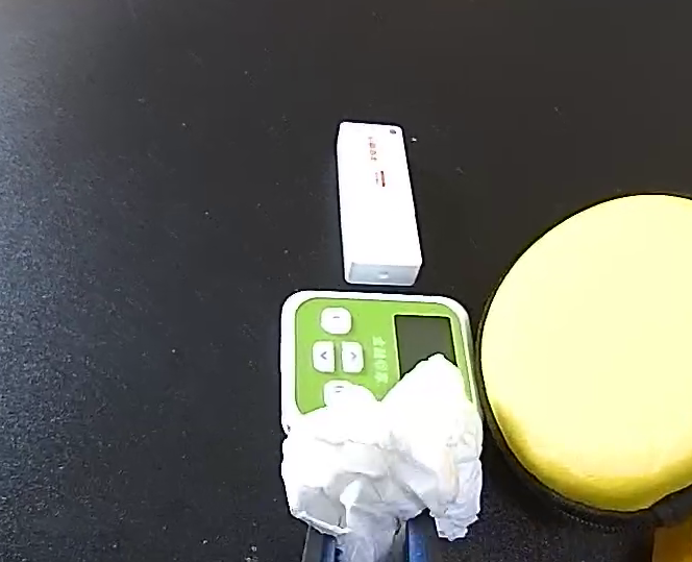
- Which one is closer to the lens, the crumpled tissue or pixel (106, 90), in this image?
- Closer: the crumpled tissue
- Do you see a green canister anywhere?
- No.
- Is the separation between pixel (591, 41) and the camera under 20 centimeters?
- No.
